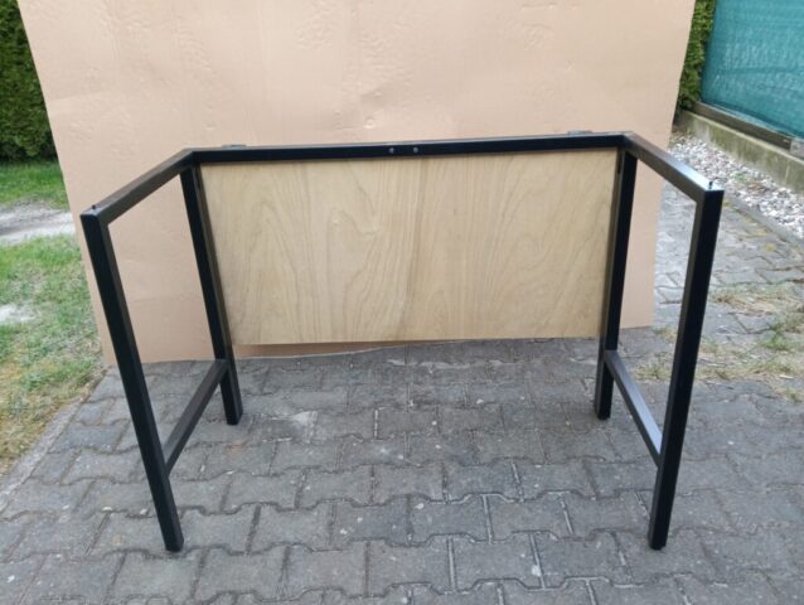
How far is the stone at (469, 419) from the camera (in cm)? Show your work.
Edges: (435, 421), (502, 419)
Physical size ≈ 21.1 cm
Size in the image = sqrt((502 - 435)^2 + (421 - 419)^2) = 67 px
Focal length ≈ 630 px
Depth = focal length * physical size / size in the image = 630 * 21.1 / 67 = 198.4 cm
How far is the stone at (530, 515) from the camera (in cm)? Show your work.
Edges: (490, 518), (569, 513)
Physical size ≈ 20.5 cm
Size in the image = sqrt((569 - 490)^2 + (518 - 513)^2) = 79 px
Depth = focal length * physical size / size in the image = 630 * 20.5 / 79 = 163.5 cm
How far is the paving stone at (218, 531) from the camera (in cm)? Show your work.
Edges: (182, 527), (251, 523)
Physical size ≈ 18.0 cm
Size in the image = sqrt((251 - 182)^2 + (527 - 523)^2) = 69 px
Depth = focal length * physical size / size in the image = 630 * 18.0 / 69 = 164.3 cm
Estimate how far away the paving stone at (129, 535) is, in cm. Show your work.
Edges: (100, 532), (161, 535)
Physical size ≈ 15.9 cm
Size in the image = sqrt((161 - 100)^2 + (535 - 532)^2) = 61 px
Depth = focal length * physical size / size in the image = 630 * 15.9 / 61 = 164.2 cm
